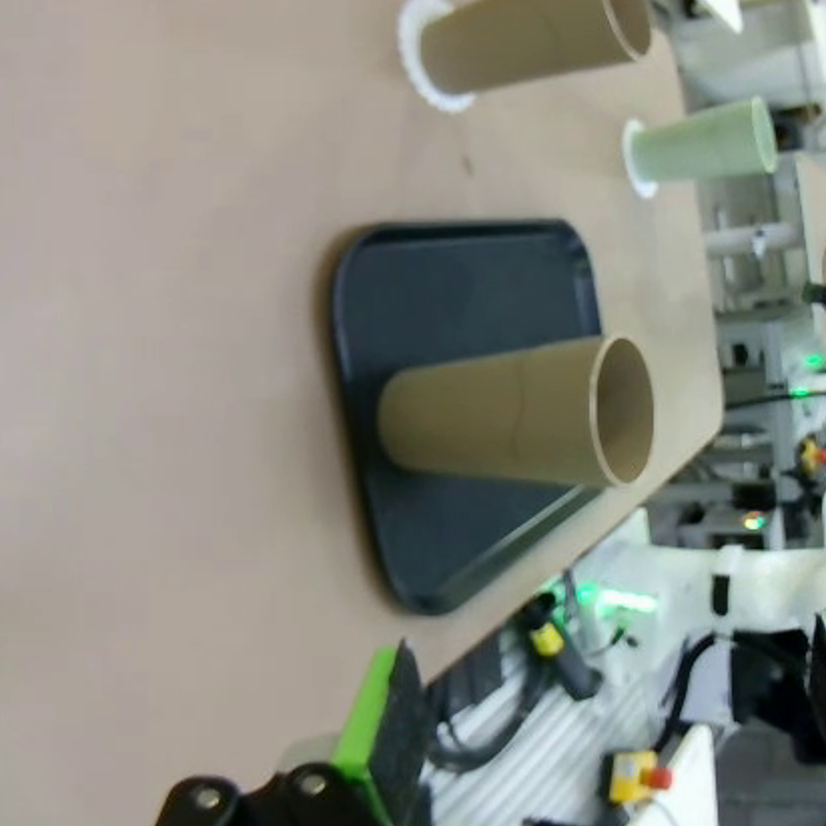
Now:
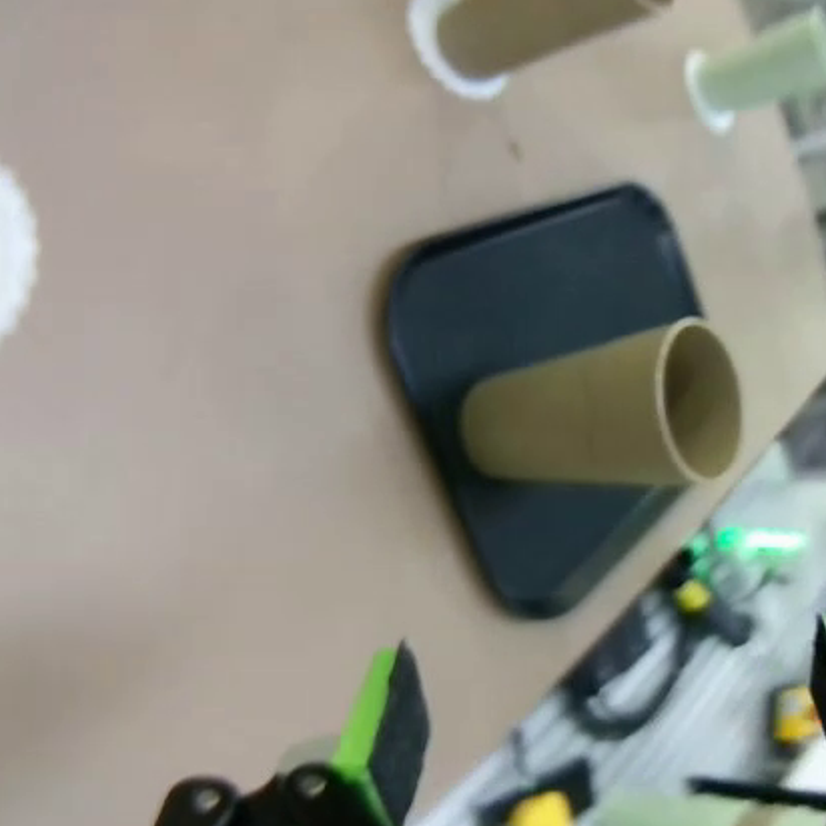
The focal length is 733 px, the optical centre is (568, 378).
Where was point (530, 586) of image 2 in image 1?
[420, 580]
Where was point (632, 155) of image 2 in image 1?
[566, 198]
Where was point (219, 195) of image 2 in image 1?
[204, 129]
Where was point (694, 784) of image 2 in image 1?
out of view
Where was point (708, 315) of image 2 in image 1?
hidden
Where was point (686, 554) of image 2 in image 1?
[548, 597]
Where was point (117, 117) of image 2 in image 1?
[131, 26]
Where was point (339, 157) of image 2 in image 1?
[317, 127]
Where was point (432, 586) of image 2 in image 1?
[327, 563]
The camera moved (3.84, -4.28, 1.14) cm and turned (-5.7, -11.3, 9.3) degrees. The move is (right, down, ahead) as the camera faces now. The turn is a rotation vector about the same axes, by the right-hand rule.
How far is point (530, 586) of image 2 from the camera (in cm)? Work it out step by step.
Match in image 1: (420, 580)
Lens distortion: too large to triangulate
Estimated depth ≈ 47.6 cm
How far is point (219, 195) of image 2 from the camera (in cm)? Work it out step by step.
Match in image 1: (204, 129)
Lens distortion: too large to triangulate
Estimated depth ≈ 34.6 cm
